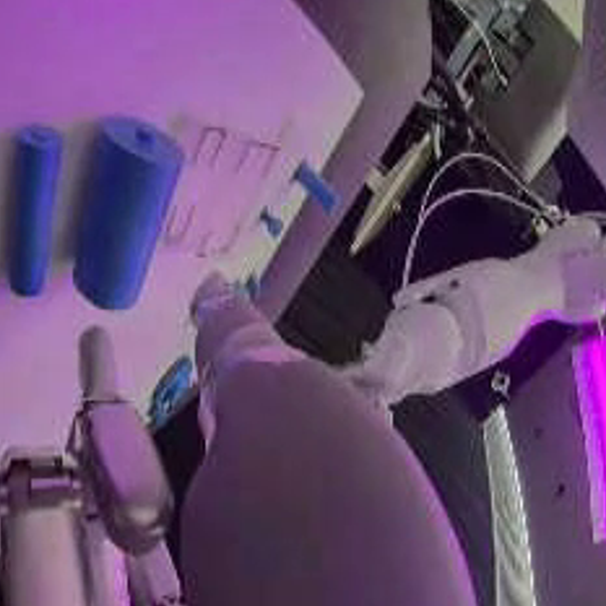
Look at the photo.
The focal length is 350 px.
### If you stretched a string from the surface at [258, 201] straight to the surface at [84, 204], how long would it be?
approximately 165mm

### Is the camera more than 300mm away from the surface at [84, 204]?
no

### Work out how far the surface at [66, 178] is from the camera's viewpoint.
approximately 109mm

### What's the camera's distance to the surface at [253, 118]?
approximately 209mm

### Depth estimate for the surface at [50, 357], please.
approximately 151mm

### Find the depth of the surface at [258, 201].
approximately 279mm

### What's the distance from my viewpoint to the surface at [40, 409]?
approximately 161mm

